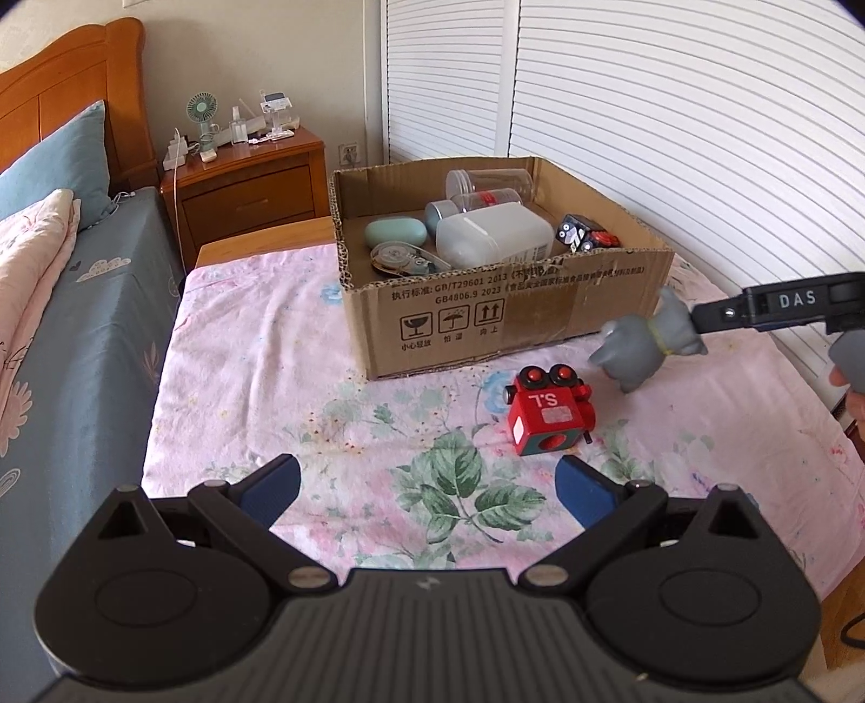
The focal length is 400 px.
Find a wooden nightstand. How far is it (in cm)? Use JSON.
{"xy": [268, 184], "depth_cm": 98.0}
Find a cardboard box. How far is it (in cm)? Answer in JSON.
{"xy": [421, 323], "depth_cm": 24.9}
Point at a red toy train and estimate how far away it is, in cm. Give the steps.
Location: (551, 409)
Endpoints: (544, 370), (556, 450)
Span in pixels = √((556 - 544)² + (450 - 370)²) = 81 px
Real span ≈ 4.9 cm
Depth = focal length · real span / span in pixels = 400 · 4.9 / 81 = 24.2 cm
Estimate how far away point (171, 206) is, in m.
0.863
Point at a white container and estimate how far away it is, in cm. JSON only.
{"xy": [500, 233], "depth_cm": 30.7}
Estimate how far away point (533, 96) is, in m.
0.658
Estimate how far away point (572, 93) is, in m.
0.572
